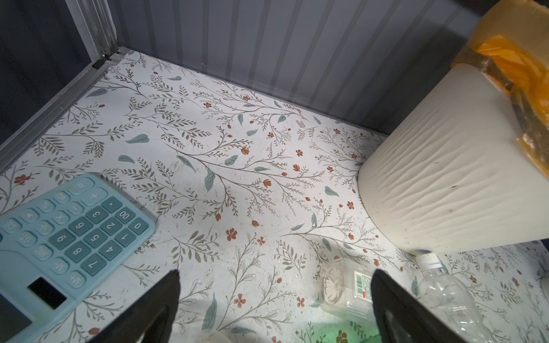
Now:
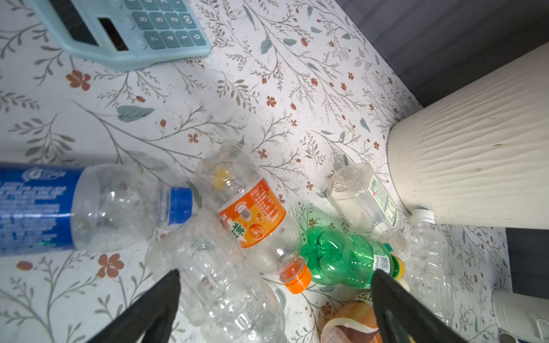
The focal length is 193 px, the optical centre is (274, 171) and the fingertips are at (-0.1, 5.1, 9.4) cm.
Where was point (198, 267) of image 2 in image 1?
out of view
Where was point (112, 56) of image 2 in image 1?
[49, 322]
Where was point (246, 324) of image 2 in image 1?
out of view
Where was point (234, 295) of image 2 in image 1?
out of view
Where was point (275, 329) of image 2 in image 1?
out of view
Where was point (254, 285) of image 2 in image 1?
out of view
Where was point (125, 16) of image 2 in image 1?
[58, 261]
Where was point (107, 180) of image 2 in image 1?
out of view
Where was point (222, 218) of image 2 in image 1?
out of view
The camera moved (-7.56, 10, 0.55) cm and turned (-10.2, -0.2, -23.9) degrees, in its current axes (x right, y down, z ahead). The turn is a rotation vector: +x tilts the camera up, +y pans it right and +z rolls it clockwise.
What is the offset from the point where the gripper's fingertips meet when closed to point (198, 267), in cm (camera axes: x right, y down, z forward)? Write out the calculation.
In image 1: out of view, so can't triangulate
Depth by eye ≈ 14.3 cm
Right of the camera ≈ -5.7 cm
Down from the camera ≈ 6.6 cm
From the fingertips = (right, down, depth) - fingertips = (-5.7, 6.6, 14.3) - (-0.1, 5.1, 9.4) = (-5.6, 1.5, 4.9) cm
Would closing now pinch that exact spot? no
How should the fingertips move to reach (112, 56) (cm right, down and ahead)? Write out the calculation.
In image 1: (49, 322)
Lens distortion: small, but non-square pixels can throw off triangulation
Depth by eye ≈ 17.5 cm
Right of the camera ≈ -14.7 cm
Down from the camera ≈ -9.8 cm
From the fingertips = (right, down, depth) - fingertips = (-14.7, -9.8, 17.5) - (-0.1, 5.1, 9.4) = (-14.6, -14.9, 8.1) cm
Would closing now pinch that exact spot? no
